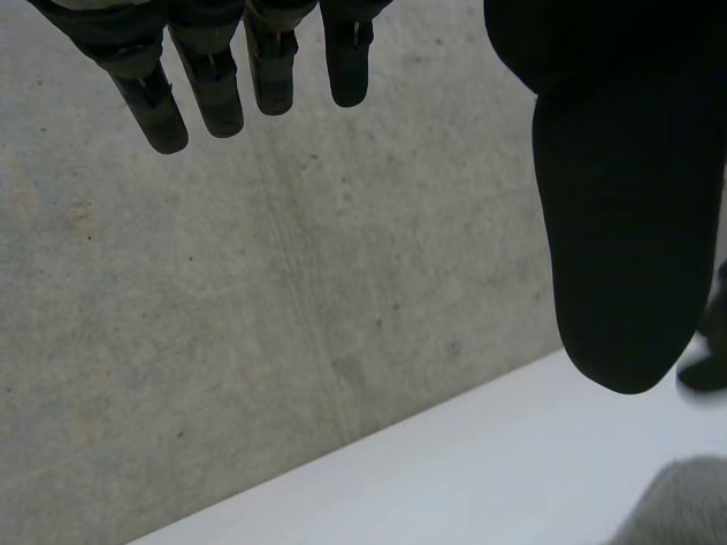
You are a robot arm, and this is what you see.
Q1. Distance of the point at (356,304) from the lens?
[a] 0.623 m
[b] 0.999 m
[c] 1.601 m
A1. [a] 0.623 m

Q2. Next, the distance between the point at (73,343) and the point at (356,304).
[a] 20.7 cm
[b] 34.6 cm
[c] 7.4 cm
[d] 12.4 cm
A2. [b] 34.6 cm

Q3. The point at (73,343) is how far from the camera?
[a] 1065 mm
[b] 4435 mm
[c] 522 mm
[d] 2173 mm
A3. [c] 522 mm

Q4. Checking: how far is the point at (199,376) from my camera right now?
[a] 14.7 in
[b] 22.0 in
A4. [b] 22.0 in

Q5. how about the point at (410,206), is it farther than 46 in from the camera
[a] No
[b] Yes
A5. [a] No

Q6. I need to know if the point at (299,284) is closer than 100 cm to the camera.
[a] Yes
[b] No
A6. [a] Yes

